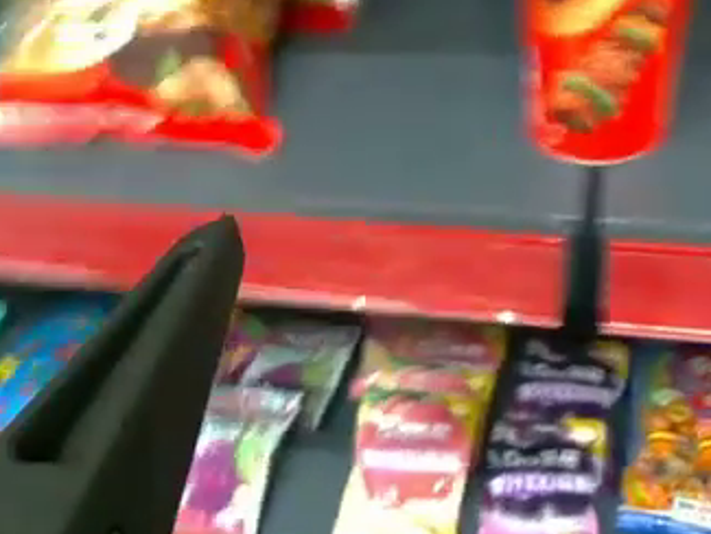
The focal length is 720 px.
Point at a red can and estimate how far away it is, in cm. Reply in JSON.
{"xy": [609, 7], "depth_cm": 27.3}
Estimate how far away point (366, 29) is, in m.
0.446
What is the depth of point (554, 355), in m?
0.737
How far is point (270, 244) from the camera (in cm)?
33.8
